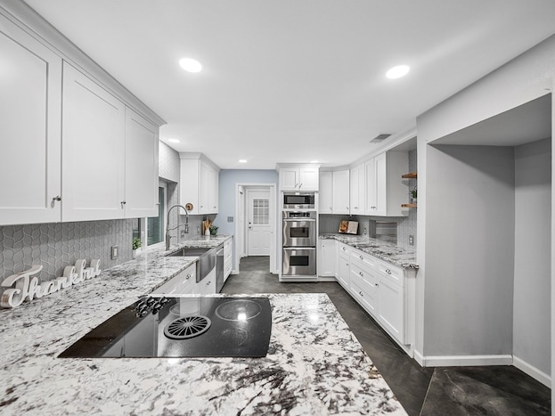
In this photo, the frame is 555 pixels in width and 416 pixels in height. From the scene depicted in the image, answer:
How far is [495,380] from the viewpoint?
2071 mm

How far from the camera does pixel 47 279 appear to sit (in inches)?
60.8

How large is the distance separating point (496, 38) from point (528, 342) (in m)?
2.56

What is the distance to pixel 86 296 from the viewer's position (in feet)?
4.88

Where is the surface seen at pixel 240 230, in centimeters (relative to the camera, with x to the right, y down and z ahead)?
(-98, 60, 637)

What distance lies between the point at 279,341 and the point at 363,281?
2842mm

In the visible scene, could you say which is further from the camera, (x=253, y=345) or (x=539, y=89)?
(x=539, y=89)

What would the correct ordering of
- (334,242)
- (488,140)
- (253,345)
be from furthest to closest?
(334,242), (488,140), (253,345)

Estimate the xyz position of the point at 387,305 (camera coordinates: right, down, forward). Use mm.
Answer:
(1270, 1136, 2763)

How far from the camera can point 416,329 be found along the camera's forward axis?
2.35 m

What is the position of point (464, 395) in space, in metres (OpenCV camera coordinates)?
(1.49, 1.50, 1.91)

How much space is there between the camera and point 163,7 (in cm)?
111

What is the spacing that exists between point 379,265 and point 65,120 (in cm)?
321

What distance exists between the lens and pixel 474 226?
2.28 metres

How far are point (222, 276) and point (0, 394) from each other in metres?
3.72

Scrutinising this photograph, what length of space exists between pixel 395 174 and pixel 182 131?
9.81ft

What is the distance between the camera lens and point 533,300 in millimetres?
2158

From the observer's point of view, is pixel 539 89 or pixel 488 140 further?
pixel 488 140

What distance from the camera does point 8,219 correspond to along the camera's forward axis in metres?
1.03

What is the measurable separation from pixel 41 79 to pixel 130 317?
4.20ft

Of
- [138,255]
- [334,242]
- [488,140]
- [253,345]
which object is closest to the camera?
[253,345]

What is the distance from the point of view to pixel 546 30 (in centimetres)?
125
